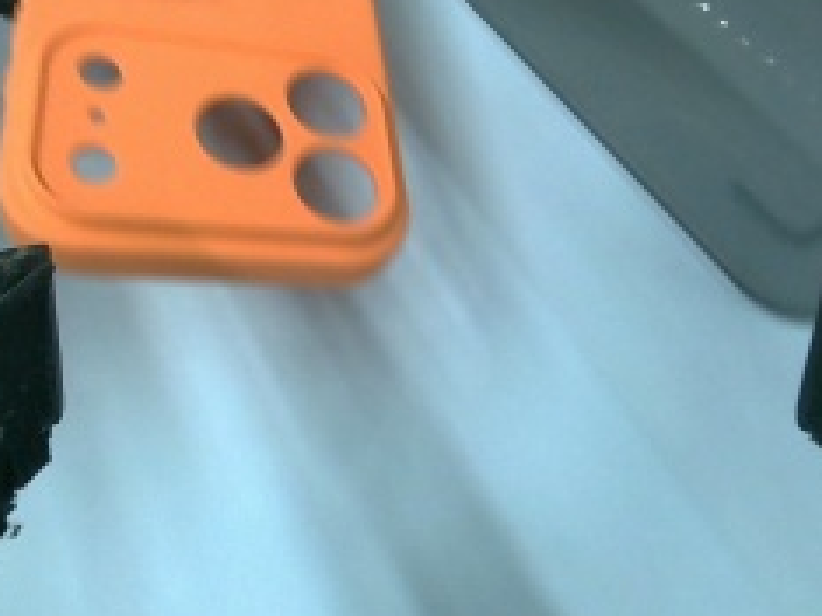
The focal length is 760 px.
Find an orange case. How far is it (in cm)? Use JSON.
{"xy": [201, 152], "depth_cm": 13.6}
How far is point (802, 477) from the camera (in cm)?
16.1
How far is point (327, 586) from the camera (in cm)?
16.1
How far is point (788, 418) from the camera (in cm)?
16.7
